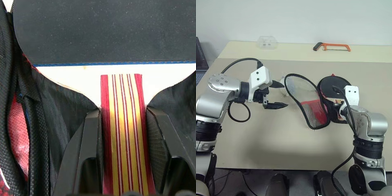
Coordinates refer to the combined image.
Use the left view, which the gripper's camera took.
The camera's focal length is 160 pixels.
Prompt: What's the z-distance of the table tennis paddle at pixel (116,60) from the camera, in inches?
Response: Around 4.1 in.

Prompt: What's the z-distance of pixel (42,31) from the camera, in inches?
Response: Around 4.2 in.

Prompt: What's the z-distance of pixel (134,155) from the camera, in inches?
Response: Around 3.1 in.

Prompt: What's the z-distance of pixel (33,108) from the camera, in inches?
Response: Around 4.2 in.

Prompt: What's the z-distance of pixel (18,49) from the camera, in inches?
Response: Around 4.4 in.

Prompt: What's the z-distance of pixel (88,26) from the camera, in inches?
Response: Around 4.2 in.

